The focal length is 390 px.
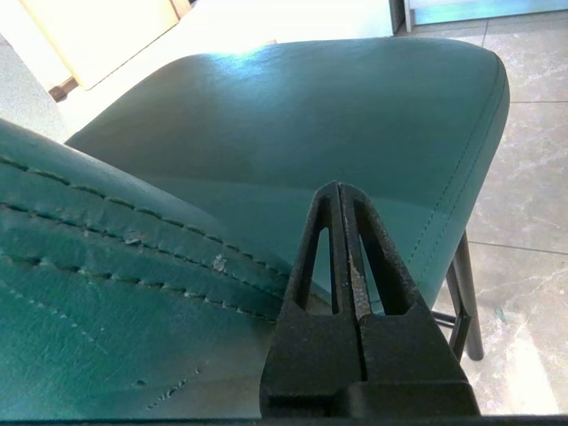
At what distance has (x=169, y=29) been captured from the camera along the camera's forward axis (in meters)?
2.823

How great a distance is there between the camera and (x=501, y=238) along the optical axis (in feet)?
2.873

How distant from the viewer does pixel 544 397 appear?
24.99 inches

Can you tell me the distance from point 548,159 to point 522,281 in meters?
0.404

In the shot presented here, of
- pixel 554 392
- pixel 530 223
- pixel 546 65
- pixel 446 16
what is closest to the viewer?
pixel 554 392

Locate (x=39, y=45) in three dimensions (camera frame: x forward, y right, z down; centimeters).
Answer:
(210.6, -126.4, -86.8)

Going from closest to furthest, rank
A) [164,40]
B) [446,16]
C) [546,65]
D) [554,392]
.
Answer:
[554,392], [546,65], [446,16], [164,40]

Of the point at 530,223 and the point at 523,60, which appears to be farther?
the point at 523,60

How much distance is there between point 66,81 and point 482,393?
2492mm

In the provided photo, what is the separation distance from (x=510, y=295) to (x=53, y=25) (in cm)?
252.2

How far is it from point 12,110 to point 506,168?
1.346 metres

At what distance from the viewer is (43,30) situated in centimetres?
216.8

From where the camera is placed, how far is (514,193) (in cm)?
95.3

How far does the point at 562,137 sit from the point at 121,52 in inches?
97.74

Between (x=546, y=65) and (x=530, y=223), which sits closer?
(x=530, y=223)

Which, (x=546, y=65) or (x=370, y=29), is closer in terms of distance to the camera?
(x=546, y=65)

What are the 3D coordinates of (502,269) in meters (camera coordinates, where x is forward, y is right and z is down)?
(0.821, 0.472, 0.122)

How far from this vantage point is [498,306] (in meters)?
0.768

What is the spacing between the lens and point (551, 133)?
1.052 m

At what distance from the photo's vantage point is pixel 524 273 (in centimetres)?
79.8

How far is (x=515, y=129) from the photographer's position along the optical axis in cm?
110.3

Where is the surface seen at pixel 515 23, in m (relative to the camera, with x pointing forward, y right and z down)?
(1.467, 0.901, -0.737)

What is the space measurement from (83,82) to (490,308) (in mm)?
2467
